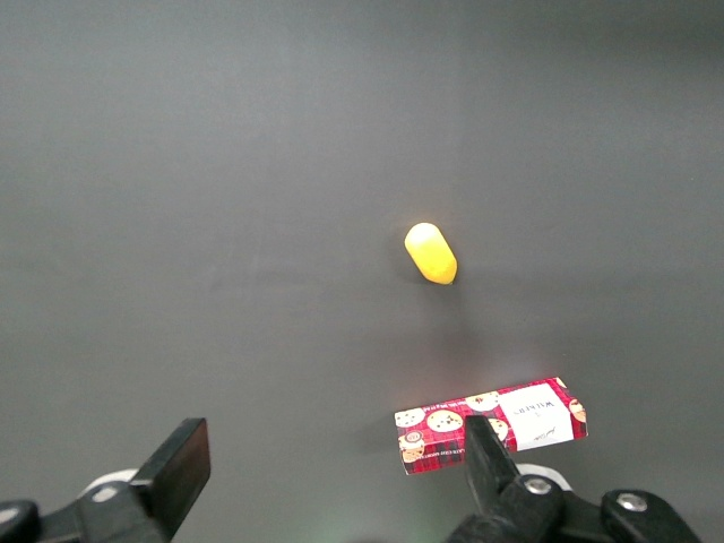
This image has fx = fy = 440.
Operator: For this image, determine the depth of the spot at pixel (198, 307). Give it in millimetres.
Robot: Around 596 millimetres.
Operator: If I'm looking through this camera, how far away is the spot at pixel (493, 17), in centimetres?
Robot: Maybe 51.6 centimetres.
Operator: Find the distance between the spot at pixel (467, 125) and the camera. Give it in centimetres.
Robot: Roughly 54.4 centimetres.
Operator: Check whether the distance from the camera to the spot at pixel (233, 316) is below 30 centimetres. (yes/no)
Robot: no
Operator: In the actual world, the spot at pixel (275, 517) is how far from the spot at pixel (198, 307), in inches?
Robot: I get 13.7 inches.
